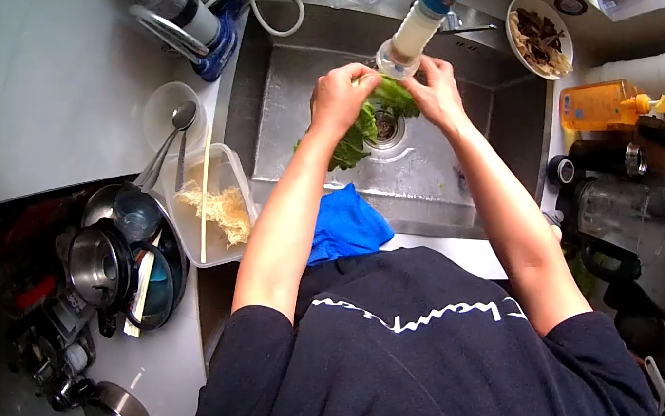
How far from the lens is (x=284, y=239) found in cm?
32.7

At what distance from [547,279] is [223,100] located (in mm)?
516

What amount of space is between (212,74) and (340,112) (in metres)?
0.238

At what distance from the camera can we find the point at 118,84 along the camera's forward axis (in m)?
0.344

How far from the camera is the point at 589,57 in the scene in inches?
16.93

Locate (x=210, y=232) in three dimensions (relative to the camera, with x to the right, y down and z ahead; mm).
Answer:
(-211, 44, 492)

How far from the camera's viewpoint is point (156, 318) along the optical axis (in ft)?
1.372

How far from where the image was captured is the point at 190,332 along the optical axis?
0.518m

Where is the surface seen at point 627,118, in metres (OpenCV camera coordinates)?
(0.520, -0.154, 0.318)

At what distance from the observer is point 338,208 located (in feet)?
1.572

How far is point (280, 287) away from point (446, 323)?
174 mm

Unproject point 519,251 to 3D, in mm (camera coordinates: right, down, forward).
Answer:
(205, 51, 285)

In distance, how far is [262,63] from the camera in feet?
2.001

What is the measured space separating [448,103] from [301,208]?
22.8 cm

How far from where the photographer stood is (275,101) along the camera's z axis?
645 mm

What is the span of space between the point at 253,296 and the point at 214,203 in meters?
0.185

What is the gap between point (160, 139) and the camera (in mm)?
415
